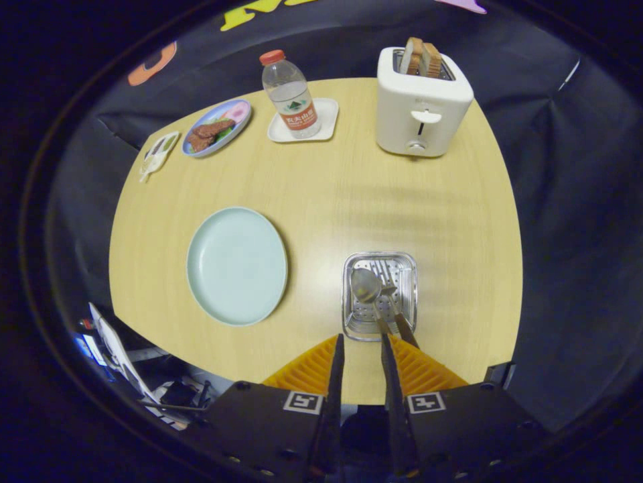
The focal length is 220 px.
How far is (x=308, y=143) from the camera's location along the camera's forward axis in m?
0.382

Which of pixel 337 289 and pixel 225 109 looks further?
pixel 225 109

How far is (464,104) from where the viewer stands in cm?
17.0

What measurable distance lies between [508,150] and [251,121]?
0.837 metres

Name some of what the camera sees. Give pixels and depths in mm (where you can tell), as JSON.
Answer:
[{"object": "wire cutlery holder", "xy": [379, 295]}, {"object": "pale plate", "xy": [237, 265], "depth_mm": 350}, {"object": "table", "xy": [347, 188], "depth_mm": 346}, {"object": "leaf-shaped dish", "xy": [159, 153]}, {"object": "water bottle", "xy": [289, 94]}, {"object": "small white tray", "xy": [327, 117], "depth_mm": 383}]

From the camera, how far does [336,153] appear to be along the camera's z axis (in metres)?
0.364

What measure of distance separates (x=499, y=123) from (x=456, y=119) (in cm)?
57.1

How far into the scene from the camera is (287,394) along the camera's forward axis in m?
0.065

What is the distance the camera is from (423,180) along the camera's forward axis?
0.322m

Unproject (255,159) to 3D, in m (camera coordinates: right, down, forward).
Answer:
(-0.143, -0.187, 0.399)

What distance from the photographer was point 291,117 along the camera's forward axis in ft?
1.003

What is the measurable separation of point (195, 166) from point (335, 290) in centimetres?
46.7

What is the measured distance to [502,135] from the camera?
0.475 m

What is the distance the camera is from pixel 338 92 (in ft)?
1.313

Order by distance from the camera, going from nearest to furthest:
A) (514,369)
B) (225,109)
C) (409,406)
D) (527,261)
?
(409,406) → (514,369) → (527,261) → (225,109)

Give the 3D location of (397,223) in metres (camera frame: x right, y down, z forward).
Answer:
(0.116, -0.032, 0.318)

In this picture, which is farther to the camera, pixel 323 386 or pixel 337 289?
pixel 337 289

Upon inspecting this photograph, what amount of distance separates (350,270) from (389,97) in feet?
0.874
